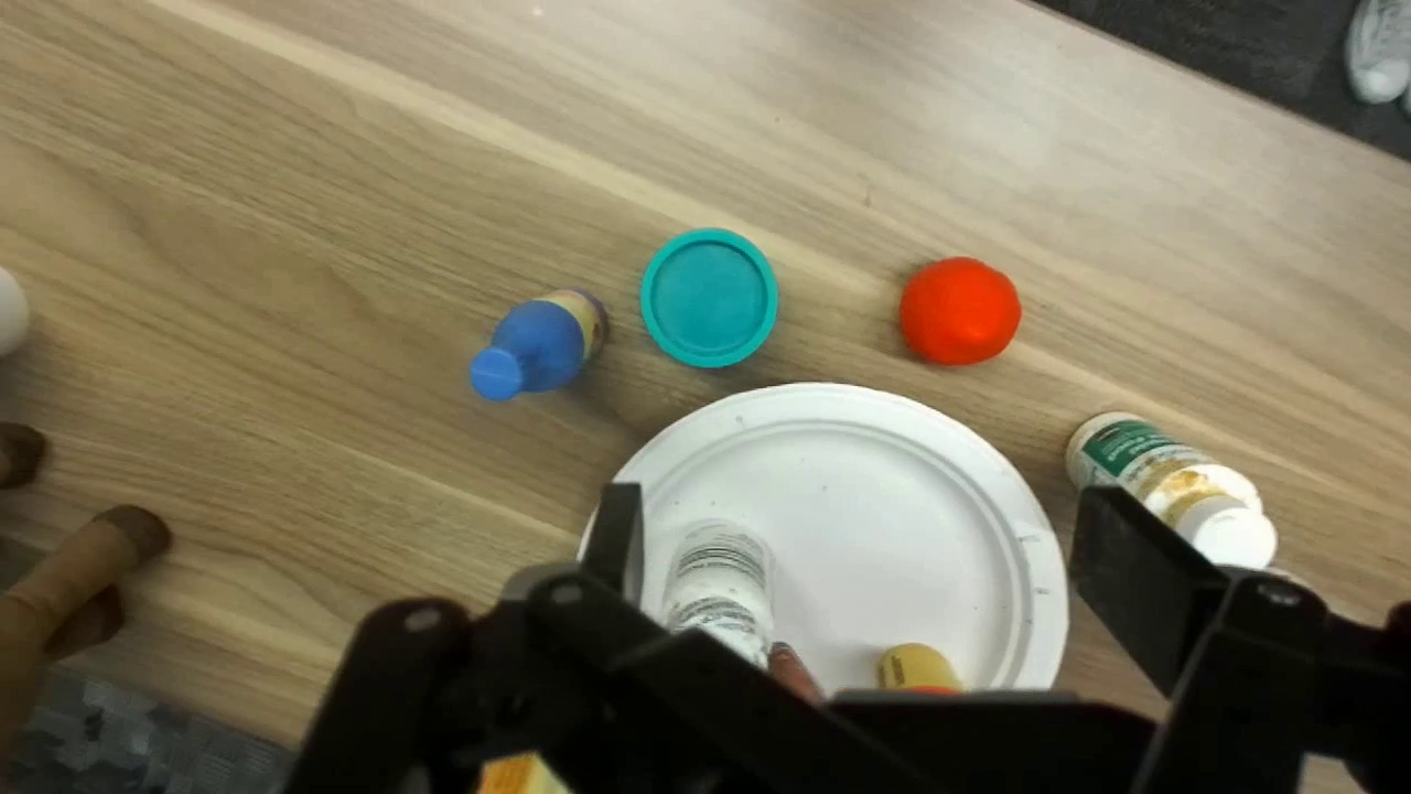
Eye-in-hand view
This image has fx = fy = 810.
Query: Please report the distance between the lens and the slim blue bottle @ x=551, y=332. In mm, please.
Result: Maybe 281 mm.
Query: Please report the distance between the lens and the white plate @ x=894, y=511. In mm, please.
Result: Maybe 366 mm.
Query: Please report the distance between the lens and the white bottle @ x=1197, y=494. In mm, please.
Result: Maybe 276 mm.
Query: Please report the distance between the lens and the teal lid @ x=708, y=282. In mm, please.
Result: Maybe 297 mm.
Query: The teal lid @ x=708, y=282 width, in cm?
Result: 5.0 cm, roughly.
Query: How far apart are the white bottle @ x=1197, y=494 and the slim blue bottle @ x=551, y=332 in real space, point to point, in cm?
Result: They're about 22.9 cm apart.
